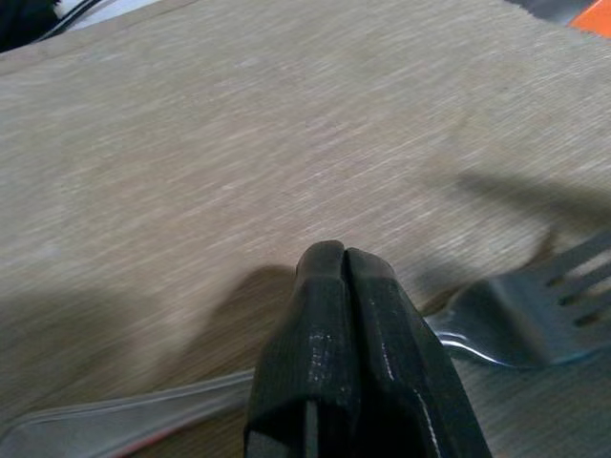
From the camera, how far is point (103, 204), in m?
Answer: Roughly 0.158 m.
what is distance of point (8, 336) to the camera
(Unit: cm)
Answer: About 12.6 cm.
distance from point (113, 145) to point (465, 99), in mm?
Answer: Approximately 162 mm.
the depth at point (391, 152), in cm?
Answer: I'd say 15.4 cm.
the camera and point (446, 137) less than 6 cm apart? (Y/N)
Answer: N
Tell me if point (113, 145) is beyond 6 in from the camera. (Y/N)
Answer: Y
